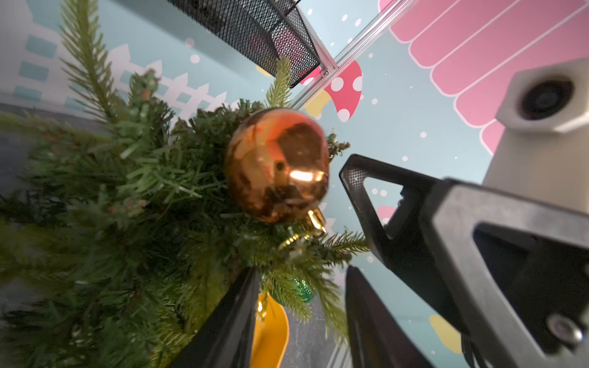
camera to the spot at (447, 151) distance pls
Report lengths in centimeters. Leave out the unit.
57.8
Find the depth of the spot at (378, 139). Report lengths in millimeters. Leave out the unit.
662
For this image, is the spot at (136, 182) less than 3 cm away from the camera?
no
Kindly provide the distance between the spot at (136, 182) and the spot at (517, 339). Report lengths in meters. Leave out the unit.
0.142
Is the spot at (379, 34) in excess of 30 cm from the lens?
yes
